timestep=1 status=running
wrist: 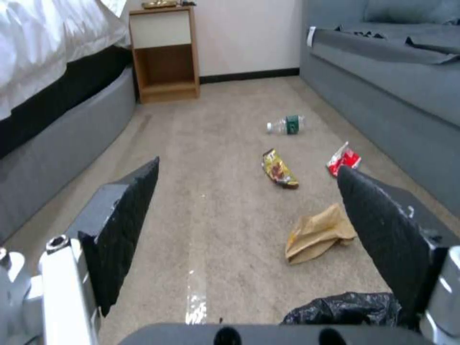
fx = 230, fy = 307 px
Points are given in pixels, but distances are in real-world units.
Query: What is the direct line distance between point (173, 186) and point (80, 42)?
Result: 0.607 m
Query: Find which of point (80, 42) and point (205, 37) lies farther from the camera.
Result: Point (205, 37)
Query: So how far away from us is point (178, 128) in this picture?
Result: 1.275 m
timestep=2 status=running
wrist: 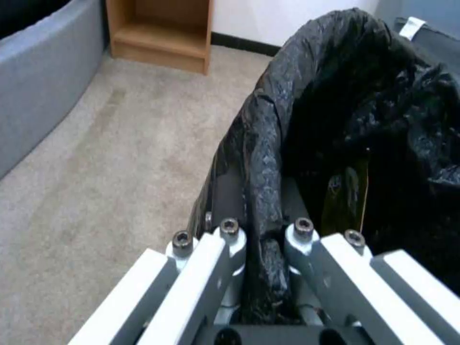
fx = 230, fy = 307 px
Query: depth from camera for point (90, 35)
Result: 0.804 m
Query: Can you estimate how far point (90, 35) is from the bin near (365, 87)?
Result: 0.915 m
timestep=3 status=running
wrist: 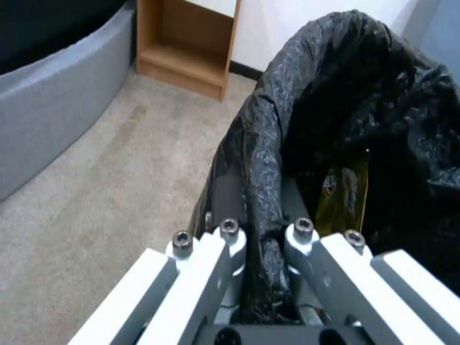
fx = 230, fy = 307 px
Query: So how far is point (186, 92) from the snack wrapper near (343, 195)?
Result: 0.931 m
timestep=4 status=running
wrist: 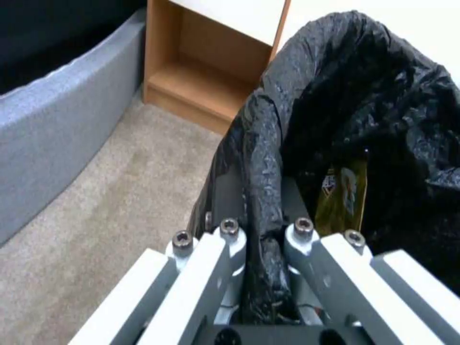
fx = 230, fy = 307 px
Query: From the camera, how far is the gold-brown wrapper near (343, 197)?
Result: 0.215 m
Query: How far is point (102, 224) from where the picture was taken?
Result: 0.504 m
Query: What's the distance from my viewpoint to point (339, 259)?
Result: 0.073 m
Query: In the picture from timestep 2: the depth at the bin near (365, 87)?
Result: 0.172 m
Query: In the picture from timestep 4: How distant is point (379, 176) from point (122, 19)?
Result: 0.743 m
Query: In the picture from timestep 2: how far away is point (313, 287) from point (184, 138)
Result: 0.670 m
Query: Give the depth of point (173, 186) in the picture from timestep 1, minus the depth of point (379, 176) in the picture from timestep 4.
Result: 0.661 m
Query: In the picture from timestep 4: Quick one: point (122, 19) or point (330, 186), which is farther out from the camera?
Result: Point (122, 19)
